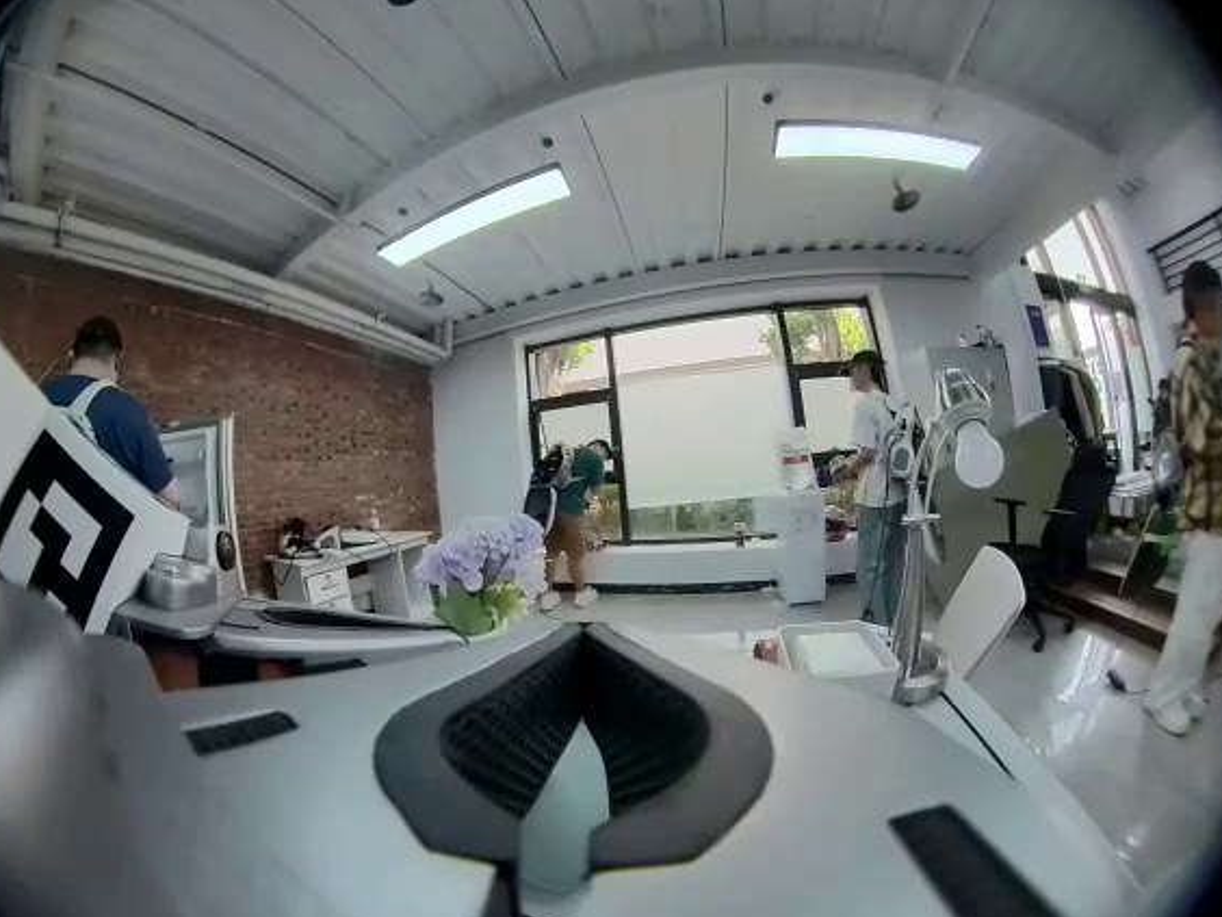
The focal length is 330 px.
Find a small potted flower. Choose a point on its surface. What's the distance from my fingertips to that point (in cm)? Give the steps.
Where the fingertips would meet: pixel (570, 622), depth ≈ 10.7 cm
Small potted flower: pixel (482, 573), depth ≈ 28.5 cm
Ahead = object depth - fingertip depth = 28.5 - 10.7 = 17.8 cm
Right of the fingertips ≈ -9.2 cm
Down from the fingertips ≈ 4.3 cm
Straight-line distance = √(ahead² + right² + down²) = √(17.8² + (-9.2)² + 4.3²) = 20.5 cm
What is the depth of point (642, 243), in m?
2.272
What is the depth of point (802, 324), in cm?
262.6
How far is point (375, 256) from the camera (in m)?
1.975
